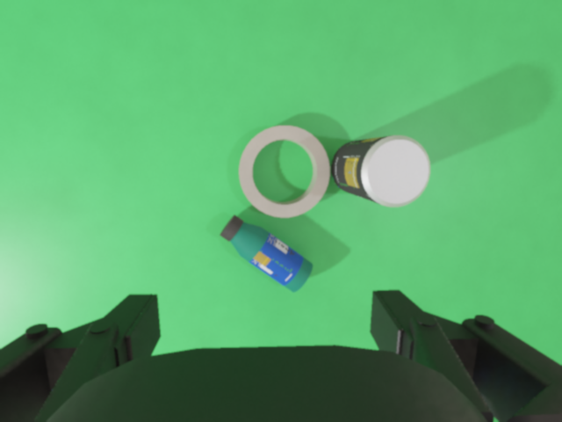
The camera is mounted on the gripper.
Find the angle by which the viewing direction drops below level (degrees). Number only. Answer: 79
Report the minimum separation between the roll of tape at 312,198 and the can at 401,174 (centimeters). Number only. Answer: 0.6
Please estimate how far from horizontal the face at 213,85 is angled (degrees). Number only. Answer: 0
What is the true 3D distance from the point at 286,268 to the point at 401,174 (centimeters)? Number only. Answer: 16.7
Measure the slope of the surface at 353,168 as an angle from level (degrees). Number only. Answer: 90
